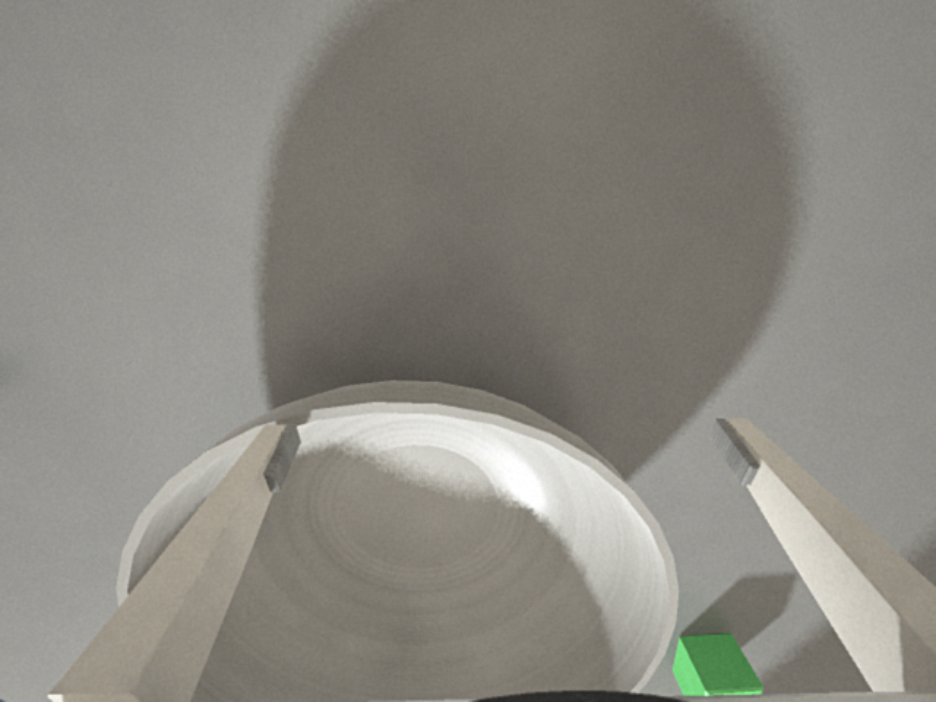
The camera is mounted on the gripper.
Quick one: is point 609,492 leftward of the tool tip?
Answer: no
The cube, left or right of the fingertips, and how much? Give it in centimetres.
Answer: right by 11.6 centimeters
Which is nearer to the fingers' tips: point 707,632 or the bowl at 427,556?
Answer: the bowl
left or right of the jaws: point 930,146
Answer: right
